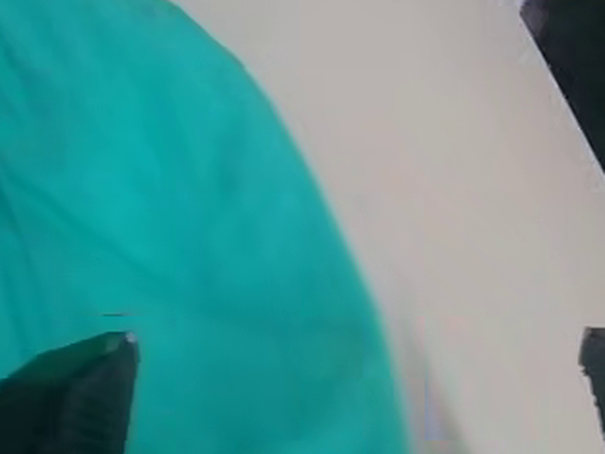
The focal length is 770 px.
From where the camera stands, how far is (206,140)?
13.9 centimetres

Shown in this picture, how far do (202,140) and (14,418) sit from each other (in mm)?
75

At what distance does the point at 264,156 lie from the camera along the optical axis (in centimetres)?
13.9

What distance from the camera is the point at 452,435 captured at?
12.4cm

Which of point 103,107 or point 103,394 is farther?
point 103,107

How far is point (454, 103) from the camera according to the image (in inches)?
6.63

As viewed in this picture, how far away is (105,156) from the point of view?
13.6 cm

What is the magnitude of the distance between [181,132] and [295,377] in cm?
4.9

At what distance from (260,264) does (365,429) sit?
1.30 inches

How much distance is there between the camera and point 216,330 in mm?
127

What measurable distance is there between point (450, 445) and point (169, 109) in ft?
0.250

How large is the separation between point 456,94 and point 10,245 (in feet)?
0.319

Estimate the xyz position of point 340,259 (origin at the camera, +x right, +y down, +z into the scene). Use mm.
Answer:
(6, 6, 133)

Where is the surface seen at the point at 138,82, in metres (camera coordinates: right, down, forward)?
(-0.030, -0.026, 0.143)

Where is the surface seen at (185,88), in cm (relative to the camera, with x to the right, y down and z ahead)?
(-2.1, -2.5, 14.2)

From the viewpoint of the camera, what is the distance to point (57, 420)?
0.234ft

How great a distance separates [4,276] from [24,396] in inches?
2.18

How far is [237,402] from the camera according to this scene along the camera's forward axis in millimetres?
121

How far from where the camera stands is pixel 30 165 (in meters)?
0.133
